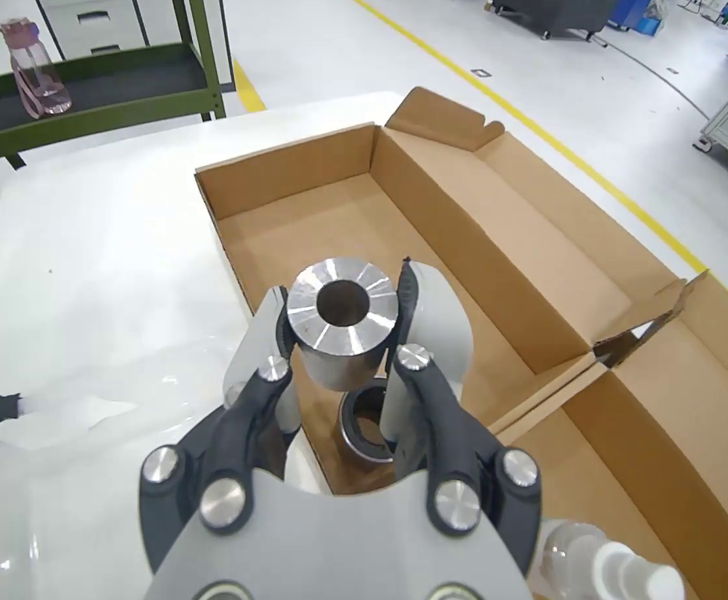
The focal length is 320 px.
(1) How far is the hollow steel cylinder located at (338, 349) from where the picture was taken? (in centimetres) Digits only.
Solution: 10.4
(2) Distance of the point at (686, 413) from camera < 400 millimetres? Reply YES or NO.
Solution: YES.
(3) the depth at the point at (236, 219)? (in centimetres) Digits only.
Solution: 34.3
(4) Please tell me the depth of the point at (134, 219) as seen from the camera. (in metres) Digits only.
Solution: 0.342
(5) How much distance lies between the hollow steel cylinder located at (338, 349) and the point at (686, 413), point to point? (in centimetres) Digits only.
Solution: 29.0
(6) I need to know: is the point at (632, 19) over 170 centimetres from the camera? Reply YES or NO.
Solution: YES.
